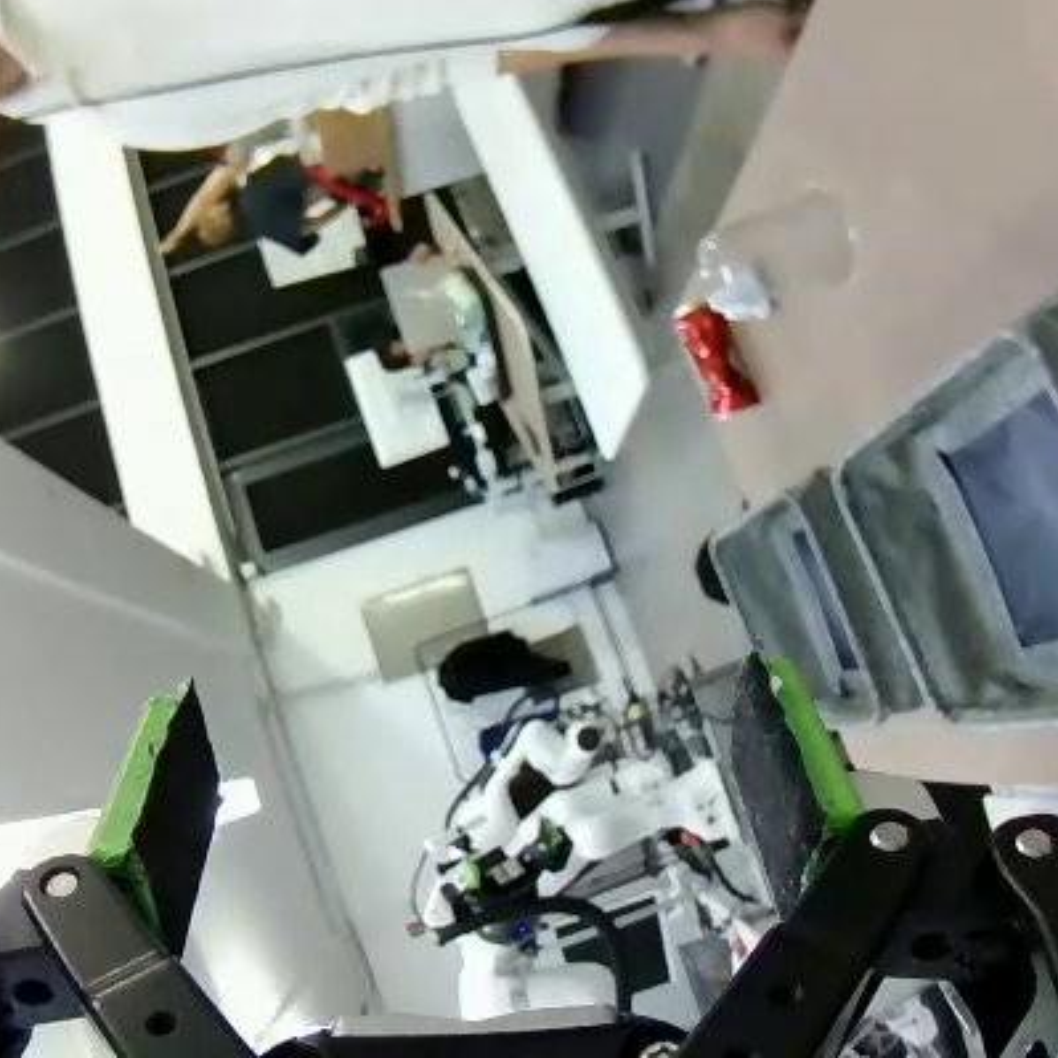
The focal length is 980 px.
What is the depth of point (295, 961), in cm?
415.1
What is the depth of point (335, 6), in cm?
64.9
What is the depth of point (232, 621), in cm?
518.1
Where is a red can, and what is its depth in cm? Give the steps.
Position in the image: (725, 396)
Endpoints: (692, 305), (738, 409)
Size in pixels = √((738 - 692)² + (409 - 305)²) = 114 px
Actual size ≈ 12.0 cm
Depth = focal length · actual size / size in pixels = 980 · 12.0 / 114 = 103.2 cm
